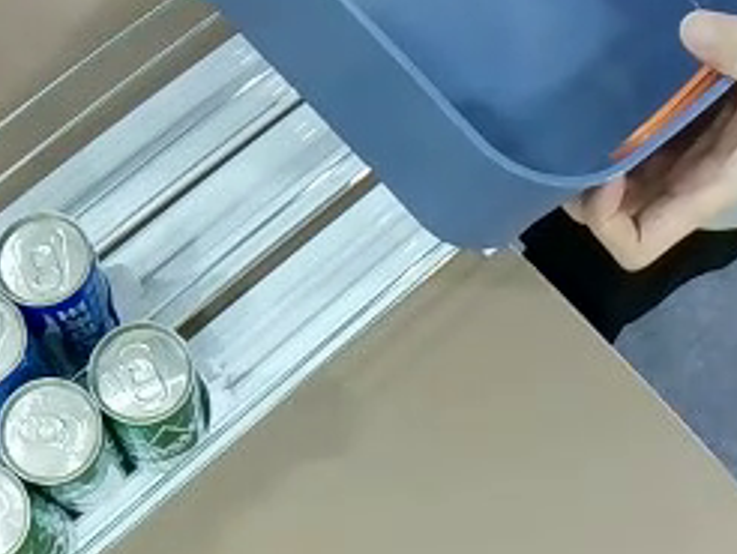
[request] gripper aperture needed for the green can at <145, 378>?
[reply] Around 4.7 centimeters across.
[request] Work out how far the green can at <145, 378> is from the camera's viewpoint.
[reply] Looks like 51.6 centimeters.
